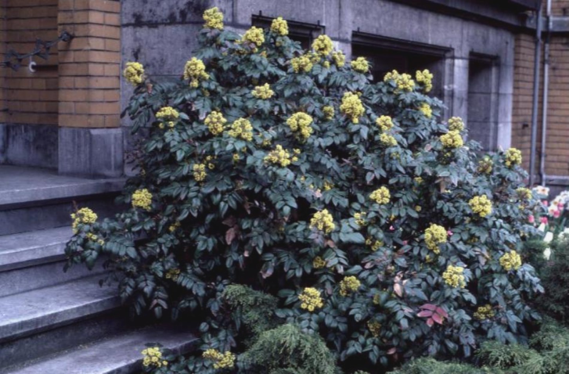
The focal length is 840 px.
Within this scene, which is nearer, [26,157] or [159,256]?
[159,256]

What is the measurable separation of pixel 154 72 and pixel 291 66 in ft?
3.85

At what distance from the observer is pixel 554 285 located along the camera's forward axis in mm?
4855

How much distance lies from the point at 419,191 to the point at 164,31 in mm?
2088

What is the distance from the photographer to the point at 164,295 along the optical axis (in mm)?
4598

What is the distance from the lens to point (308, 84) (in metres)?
4.88

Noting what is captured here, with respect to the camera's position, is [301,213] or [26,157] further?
[26,157]

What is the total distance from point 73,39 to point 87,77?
0.29 meters

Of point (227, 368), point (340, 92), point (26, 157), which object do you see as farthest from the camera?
point (26, 157)

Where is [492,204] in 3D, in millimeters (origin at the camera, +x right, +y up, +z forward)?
(1268, -104, 5137)

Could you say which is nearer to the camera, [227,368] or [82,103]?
[227,368]

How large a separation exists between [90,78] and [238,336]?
7.33ft

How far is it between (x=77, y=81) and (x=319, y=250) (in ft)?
7.81

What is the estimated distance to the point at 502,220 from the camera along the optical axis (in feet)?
16.0

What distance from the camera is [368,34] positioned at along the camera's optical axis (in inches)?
299

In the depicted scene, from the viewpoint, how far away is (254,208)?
15.5 feet

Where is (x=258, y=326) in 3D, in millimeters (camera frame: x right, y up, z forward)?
(-135, -722, 4363)

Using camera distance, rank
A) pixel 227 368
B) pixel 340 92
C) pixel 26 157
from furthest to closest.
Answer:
pixel 26 157 → pixel 340 92 → pixel 227 368

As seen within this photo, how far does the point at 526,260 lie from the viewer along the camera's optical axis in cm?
548

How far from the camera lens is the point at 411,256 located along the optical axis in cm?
461

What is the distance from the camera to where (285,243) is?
4.64 m

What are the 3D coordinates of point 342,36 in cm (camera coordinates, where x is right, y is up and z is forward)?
(48, 126, 706)

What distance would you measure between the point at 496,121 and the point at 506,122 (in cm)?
34
